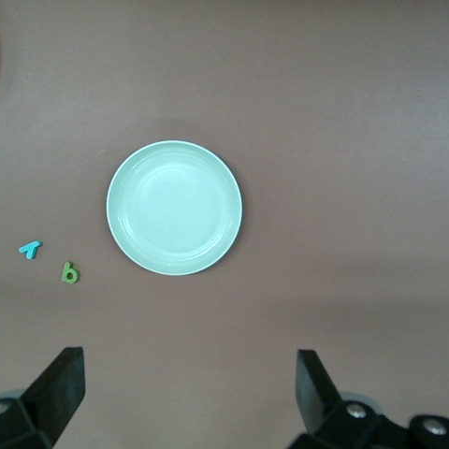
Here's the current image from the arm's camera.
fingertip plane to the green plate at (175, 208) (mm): 393
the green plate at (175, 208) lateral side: left
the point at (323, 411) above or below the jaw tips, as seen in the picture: below
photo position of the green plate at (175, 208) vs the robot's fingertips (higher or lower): higher
